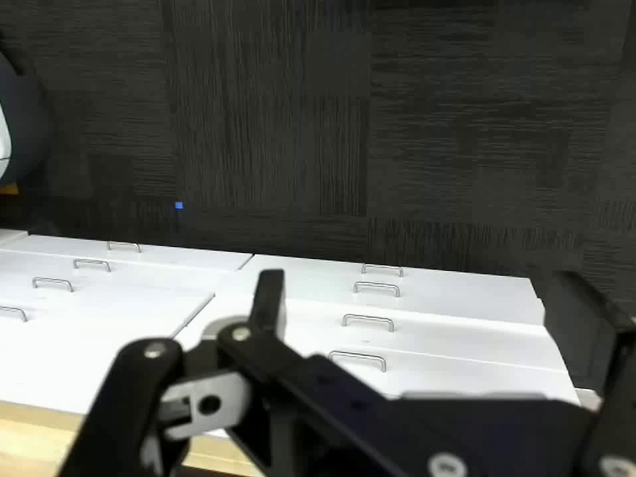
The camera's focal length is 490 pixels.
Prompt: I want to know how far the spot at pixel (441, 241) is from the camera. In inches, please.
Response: approximately 57.1in

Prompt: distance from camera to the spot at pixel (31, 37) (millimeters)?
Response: approximately 1527mm

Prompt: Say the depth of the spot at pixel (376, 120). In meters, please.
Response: approximately 1.374m

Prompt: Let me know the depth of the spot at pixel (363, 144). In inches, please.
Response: approximately 55.3in

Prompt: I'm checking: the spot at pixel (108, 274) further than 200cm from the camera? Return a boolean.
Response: false

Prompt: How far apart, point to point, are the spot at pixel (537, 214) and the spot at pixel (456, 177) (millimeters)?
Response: approximately 251mm

